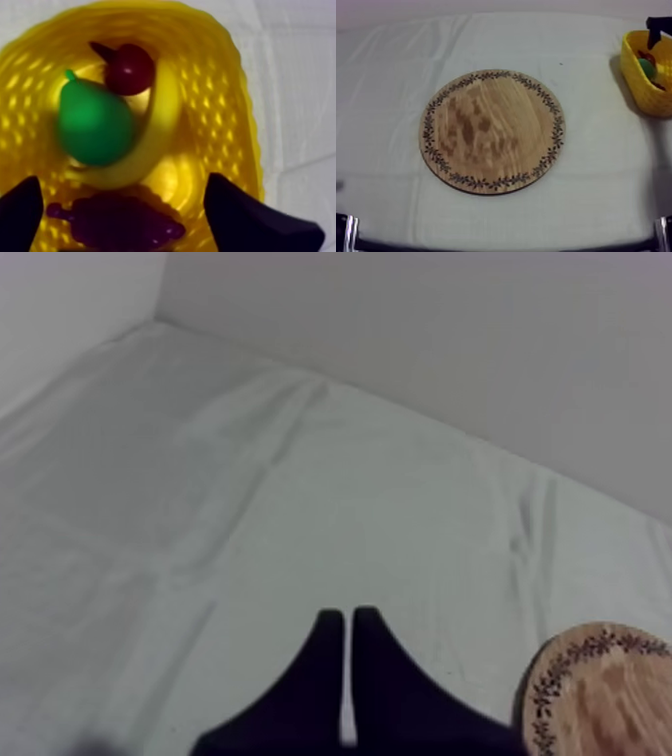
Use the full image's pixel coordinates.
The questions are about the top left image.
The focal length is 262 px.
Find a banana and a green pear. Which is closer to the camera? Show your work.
Banana: at (152, 137), depth ≈ 23.1 cm
Green pear: at (94, 123), depth ≈ 20.1 cm
Comparison: 20.1 < 23.1
Closer to the camera: green pear
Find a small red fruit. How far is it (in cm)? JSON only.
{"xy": [131, 69], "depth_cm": 21.0}
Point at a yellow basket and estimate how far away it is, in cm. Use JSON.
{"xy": [237, 101], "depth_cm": 17.5}
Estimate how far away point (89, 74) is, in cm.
24.2
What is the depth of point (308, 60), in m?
0.27
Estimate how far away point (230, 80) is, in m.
0.17
